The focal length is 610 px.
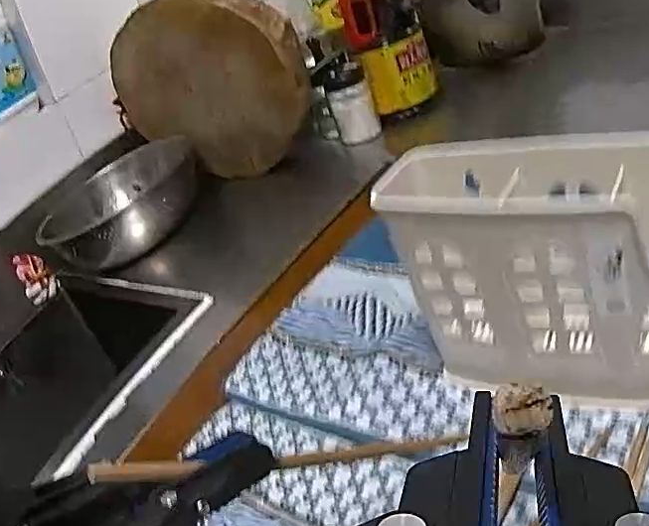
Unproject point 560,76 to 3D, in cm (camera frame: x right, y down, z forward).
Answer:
(33.7, -27.9, 82.7)

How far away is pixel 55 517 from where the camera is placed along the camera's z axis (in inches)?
8.75

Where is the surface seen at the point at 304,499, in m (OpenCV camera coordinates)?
(-0.019, 0.149, 0.372)

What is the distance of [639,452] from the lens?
28.4cm

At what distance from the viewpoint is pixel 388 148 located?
0.821 metres

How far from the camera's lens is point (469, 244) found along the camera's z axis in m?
0.305

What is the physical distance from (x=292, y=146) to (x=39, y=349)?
1.624 feet

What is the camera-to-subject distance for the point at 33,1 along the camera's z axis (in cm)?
90.0

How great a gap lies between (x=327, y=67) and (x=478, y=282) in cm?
60.3

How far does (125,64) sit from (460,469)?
38.11 inches

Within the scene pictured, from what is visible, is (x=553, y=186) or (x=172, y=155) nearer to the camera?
(x=553, y=186)

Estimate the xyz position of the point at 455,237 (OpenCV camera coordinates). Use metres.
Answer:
(0.067, -0.013, 0.307)

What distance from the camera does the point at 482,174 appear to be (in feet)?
1.137

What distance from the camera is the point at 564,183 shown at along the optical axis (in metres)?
0.318

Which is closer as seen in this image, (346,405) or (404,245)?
(404,245)

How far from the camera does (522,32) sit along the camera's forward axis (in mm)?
930

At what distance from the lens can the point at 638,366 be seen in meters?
0.295

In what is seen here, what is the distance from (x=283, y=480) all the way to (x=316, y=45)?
65.2cm

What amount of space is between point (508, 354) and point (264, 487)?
0.186 m

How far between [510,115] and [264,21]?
0.350 meters

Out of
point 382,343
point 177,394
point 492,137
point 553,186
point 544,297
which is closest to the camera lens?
point 544,297

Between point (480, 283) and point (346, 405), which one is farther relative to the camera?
point (346, 405)

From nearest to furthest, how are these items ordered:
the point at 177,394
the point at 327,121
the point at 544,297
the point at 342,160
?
the point at 544,297, the point at 177,394, the point at 342,160, the point at 327,121
